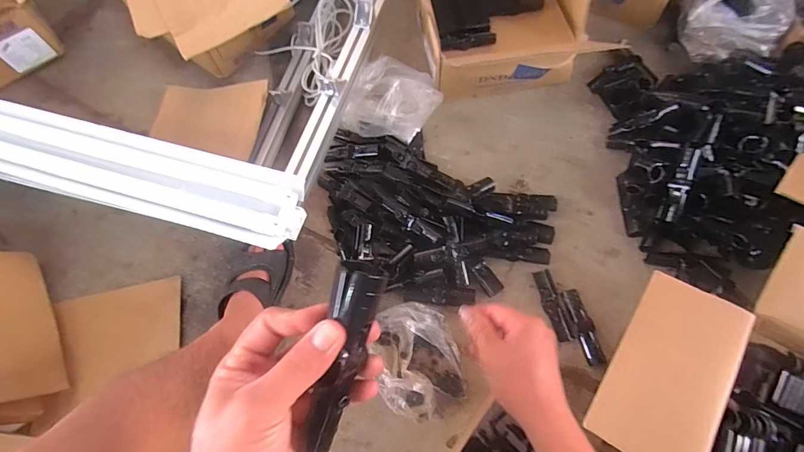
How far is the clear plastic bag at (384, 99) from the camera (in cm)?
82.4
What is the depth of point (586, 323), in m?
0.670
